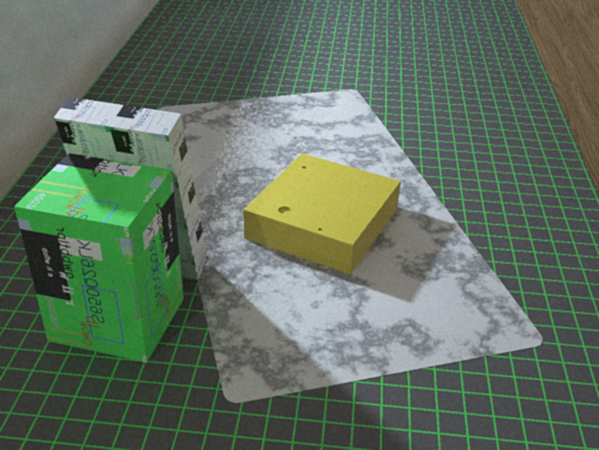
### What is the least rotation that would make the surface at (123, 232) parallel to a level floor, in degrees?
90 degrees

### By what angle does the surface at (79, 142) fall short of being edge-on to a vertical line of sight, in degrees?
12 degrees

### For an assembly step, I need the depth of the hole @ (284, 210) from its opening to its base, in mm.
4 mm

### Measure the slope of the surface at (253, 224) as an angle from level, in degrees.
90 degrees

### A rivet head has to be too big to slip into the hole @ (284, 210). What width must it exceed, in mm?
17 mm

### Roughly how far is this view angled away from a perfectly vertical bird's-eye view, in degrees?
54 degrees

